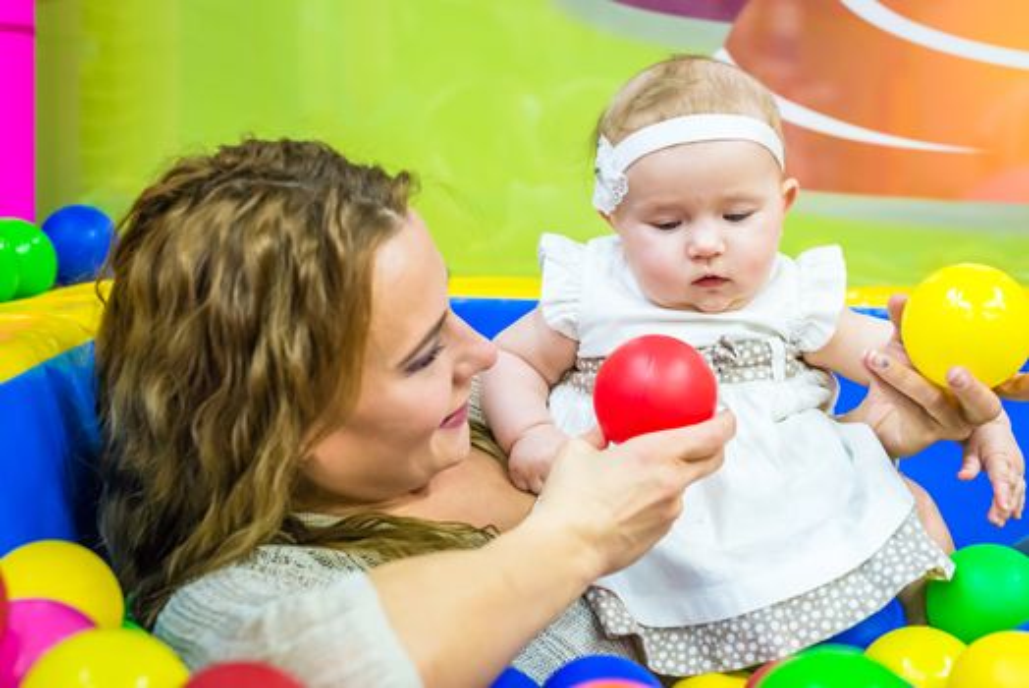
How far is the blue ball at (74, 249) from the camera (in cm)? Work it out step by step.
Edge pixels: (78, 203), (77, 282)
True size ≈ 11.5 cm
Size in pixels = sqrt((78 - 77)^2 + (282 - 203)^2) = 79 px
Focal length ≈ 1300 px
Depth = focal length * true size / size in pixels = 1300 * 11.5 / 79 = 189.2 cm
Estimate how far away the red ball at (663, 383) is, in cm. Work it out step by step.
Edge pixels: (592, 389), (717, 389)
True size ≈ 8.2 cm
Size in pixels = 717 - 592 = 125 px
Depth = focal length * true size / size in pixels = 1300 * 8.2 / 125 = 85.3 cm
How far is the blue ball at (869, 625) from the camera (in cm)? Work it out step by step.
Edge pixels: (828, 643), (898, 599)
True size ≈ 6.9 cm
Size in pixels = sqrt((898 - 828)^2 + (643 - 599)^2) = 83 px
Depth = focal length * true size / size in pixels = 1300 * 6.9 / 83 = 108.1 cm
